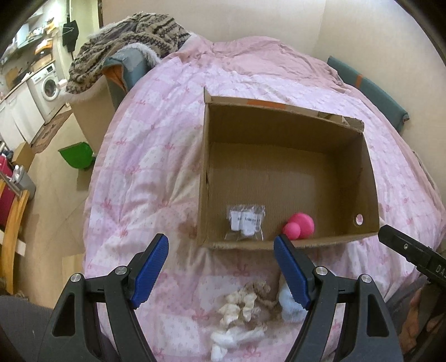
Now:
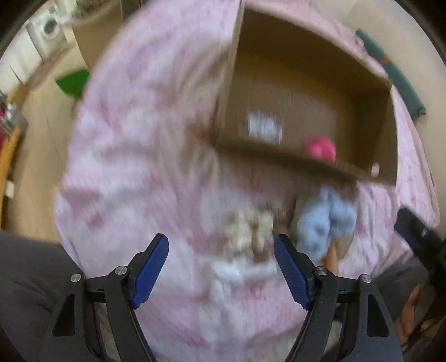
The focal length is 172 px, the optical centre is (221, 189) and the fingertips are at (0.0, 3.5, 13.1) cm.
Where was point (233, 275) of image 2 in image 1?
[227, 341]
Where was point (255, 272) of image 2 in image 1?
[245, 337]
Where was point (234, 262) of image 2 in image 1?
[228, 331]
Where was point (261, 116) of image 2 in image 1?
[241, 210]
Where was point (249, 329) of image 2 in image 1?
out of view
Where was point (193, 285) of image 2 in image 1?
[199, 349]
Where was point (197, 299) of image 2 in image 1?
[202, 358]
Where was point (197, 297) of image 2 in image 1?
[203, 357]
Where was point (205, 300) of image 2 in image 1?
[208, 359]
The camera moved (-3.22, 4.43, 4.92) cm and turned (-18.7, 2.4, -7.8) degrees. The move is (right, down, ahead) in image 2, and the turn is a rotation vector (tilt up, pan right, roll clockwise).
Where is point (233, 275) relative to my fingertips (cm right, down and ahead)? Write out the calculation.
Match in image 1: (227, 341)
Lens distortion: too large to triangulate
Depth by eye: about 17.3 cm
Right of the camera: about 1.3 cm
Down from the camera: about 9.6 cm
From the fingertips = (right, down, depth) - fingertips = (1.3, 9.6, 17.3) - (0.0, 3.5, 13.1) = (1.3, 6.1, 4.2) cm
Between the fingers? no
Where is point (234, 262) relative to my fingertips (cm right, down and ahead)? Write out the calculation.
Match in image 1: (228, 331)
Lens distortion: too large to triangulate
Depth by eye: about 18.1 cm
Right of the camera: about 1.5 cm
Down from the camera: about 8.2 cm
From the fingertips = (right, down, depth) - fingertips = (1.5, 8.2, 18.1) - (0.0, 3.5, 13.1) = (1.5, 4.7, 5.0) cm
Between the fingers? no
